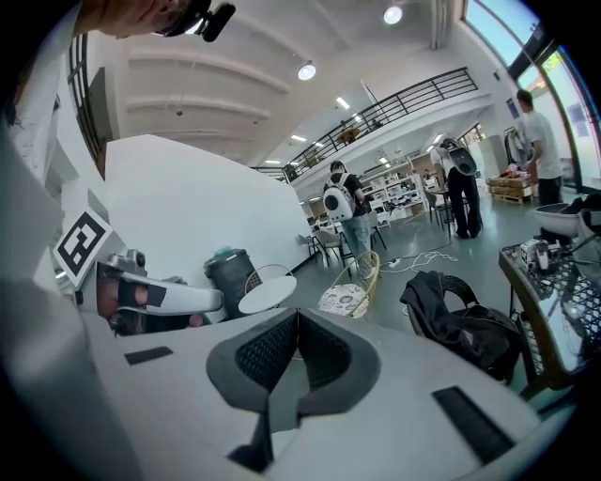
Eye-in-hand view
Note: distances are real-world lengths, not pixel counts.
how far apart the spot at (391, 302) and the spot at (234, 129) Answer: 5.29 m
how far apart the spot at (232, 340) and the spot at (270, 314) Answer: 0.04 m
how far apart the spot at (267, 197) and the spot at (299, 303) Answer: 2.23 m
Give the depth of the spot at (270, 314) relative to the camera. Answer: 0.09 m
camera to the spot at (299, 303) distance pls Answer: 1.91 m
